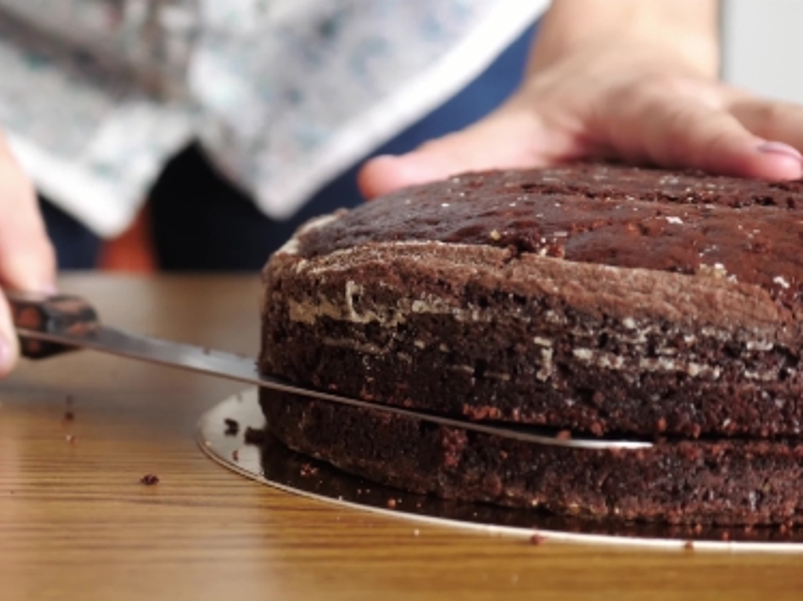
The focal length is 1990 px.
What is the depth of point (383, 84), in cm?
79.7
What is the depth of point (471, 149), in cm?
64.0
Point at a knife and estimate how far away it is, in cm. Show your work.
Position in the image: (84, 331)
Endpoints: (13, 318), (638, 447)
Apparent span = √((638 − 13)² + (447 − 318)²) = 638 px
True span ≈ 19.1 cm
Distance from the camera = focal length × true span ÷ apparent span = 1990 × 19.1 ÷ 638 = 59.6 cm
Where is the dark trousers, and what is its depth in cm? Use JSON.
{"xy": [174, 202], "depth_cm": 86.6}
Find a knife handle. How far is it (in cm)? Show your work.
Position in the image: (50, 320)
Endpoints: (16, 320), (97, 320)
Apparent span = 97 − 16 = 81 px
True span ≈ 2.5 cm
Distance from the camera = focal length × true span ÷ apparent span = 1990 × 2.5 ÷ 81 = 61.4 cm
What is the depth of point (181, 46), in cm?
77.7
